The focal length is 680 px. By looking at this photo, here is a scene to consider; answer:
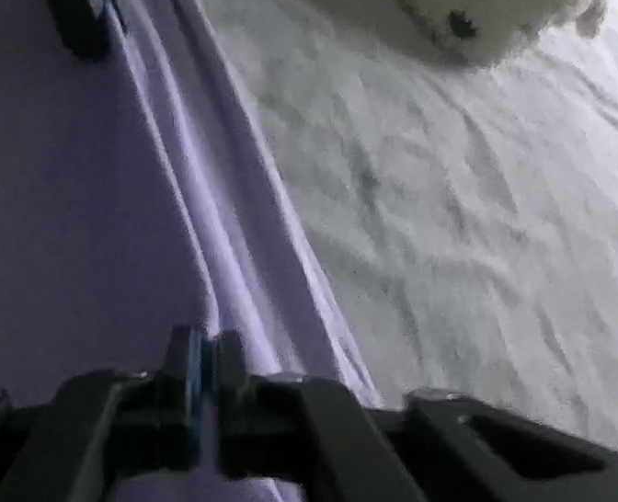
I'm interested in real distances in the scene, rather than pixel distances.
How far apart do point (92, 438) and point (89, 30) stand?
0.445 ft

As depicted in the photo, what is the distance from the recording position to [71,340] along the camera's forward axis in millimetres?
165

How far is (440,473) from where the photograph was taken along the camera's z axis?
0.259ft

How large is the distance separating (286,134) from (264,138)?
2.2 cm

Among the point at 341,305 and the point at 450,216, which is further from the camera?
the point at 450,216

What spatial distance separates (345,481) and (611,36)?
0.82 metres

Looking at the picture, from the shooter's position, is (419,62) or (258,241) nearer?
(258,241)

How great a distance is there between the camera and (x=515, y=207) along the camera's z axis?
1.270 feet

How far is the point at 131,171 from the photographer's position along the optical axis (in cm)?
17.9

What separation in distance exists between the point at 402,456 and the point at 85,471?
41mm

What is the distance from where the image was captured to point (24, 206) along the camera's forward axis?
0.559ft

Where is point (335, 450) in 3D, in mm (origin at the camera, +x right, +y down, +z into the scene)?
(4, 24, 79)

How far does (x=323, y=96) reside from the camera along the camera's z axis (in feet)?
1.02

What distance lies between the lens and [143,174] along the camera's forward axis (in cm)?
17.9

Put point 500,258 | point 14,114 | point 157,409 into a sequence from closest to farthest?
point 157,409, point 14,114, point 500,258

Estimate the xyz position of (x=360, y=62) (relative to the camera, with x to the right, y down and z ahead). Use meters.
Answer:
(0.028, -0.097, 0.345)

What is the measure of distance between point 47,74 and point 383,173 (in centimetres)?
17.6

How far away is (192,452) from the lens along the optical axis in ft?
0.32

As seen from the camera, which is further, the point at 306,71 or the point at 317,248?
the point at 306,71

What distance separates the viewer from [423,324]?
0.29 m

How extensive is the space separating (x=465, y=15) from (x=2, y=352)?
13.72 inches

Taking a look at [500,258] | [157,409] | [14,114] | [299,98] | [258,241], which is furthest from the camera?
[500,258]

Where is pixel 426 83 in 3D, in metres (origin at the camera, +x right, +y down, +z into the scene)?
(0.069, -0.095, 0.384)
